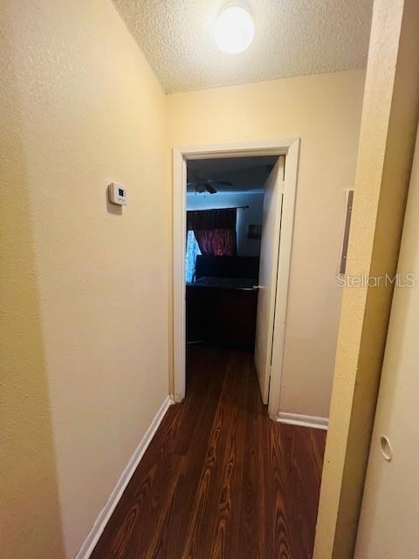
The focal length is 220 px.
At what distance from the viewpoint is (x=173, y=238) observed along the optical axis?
1721 millimetres

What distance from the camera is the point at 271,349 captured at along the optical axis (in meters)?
1.74

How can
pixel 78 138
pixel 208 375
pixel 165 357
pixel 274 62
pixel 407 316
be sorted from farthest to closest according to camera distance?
pixel 208 375 → pixel 165 357 → pixel 274 62 → pixel 78 138 → pixel 407 316

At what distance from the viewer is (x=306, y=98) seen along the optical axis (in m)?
1.41

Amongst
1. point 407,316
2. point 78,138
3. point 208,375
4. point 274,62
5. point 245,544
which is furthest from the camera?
point 208,375

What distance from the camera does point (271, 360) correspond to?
5.65 ft

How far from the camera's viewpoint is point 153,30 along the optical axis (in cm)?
111

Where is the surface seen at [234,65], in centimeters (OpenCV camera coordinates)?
(15, -127, 132)

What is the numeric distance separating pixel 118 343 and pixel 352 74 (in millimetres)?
2079

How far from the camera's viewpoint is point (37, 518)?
0.74 metres

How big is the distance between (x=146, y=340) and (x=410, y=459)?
130 centimetres

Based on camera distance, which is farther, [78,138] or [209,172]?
[209,172]

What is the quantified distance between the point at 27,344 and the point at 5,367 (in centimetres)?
8

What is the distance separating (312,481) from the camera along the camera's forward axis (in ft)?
4.27

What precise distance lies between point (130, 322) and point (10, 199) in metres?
0.81

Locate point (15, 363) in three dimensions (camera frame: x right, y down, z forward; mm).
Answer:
(-565, 245, 643)

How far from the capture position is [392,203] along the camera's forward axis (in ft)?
1.81

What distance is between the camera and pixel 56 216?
2.49 feet

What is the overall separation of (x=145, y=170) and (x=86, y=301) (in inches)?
34.4

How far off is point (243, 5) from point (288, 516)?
2.40m

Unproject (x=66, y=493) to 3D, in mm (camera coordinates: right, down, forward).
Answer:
(-552, 828, 854)

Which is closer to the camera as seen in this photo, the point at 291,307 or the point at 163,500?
the point at 163,500

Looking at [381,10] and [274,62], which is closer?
[381,10]
